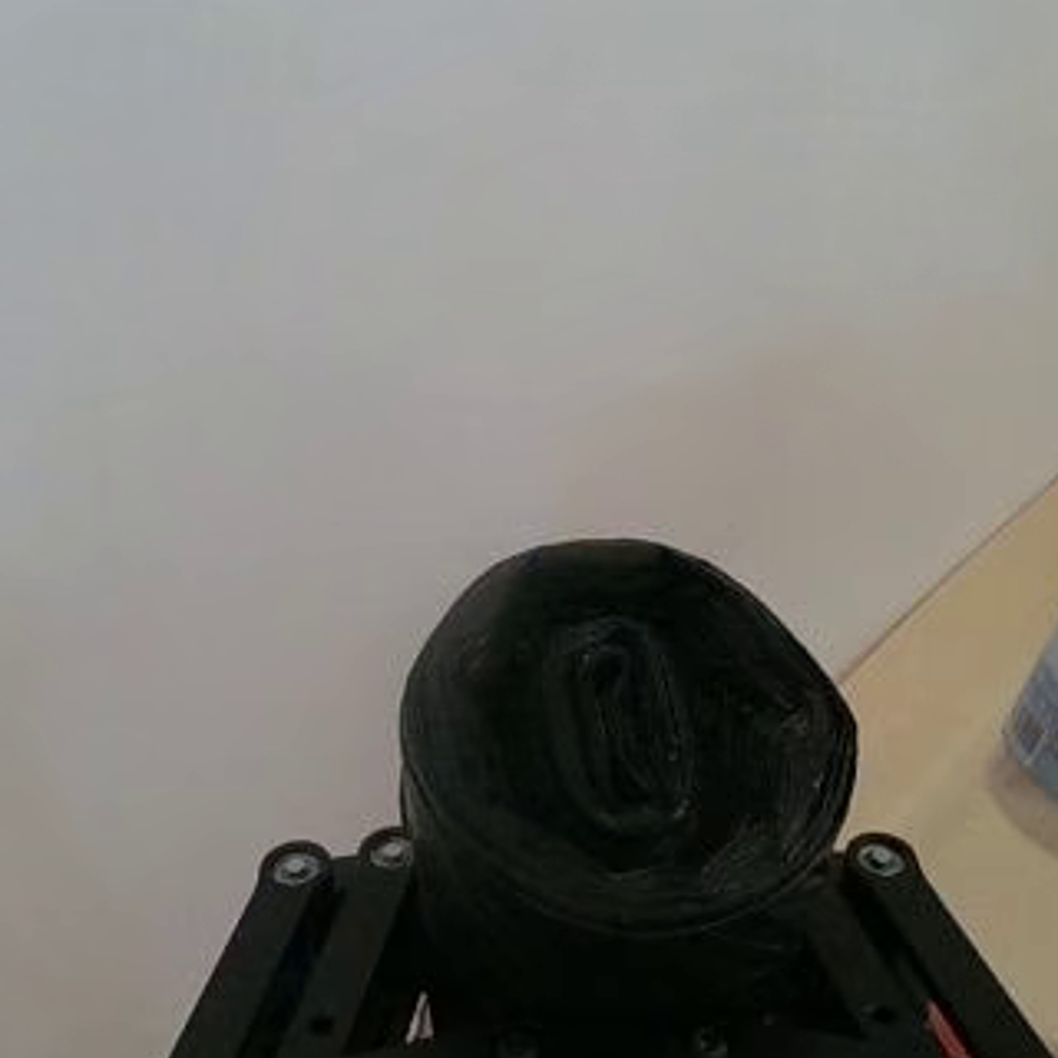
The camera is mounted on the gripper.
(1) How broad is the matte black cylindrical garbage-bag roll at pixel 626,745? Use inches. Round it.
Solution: 2 in
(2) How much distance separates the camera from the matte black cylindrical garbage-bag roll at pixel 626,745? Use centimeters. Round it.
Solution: 13 cm
